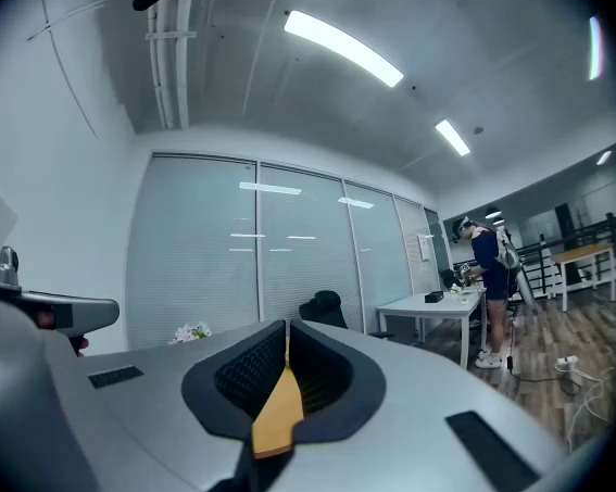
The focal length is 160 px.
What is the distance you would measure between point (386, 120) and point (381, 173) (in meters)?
0.926

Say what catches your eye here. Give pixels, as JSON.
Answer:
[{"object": "tabletop", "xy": [277, 414]}]

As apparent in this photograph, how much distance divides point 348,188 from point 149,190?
217.0 cm

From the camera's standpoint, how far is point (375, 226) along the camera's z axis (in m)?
2.137

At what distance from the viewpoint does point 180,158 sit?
115.9 cm

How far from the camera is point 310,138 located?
195.4 cm

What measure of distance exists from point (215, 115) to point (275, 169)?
997 millimetres

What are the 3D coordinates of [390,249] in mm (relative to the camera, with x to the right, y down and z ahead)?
(1151, 51, 2193)

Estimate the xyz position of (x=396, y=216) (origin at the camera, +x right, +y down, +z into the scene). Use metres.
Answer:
(1.400, -0.453, 2.450)

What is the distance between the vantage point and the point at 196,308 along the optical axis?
1.031m

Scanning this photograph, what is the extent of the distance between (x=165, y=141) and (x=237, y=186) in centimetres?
91.0

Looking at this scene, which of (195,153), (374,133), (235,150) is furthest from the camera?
(374,133)

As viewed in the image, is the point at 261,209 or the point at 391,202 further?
the point at 391,202

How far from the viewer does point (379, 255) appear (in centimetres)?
204.7

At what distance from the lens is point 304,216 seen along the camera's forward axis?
164.5 centimetres

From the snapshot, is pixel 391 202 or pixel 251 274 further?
pixel 391 202

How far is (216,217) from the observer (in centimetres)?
124.2

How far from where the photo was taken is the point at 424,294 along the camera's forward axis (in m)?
2.080
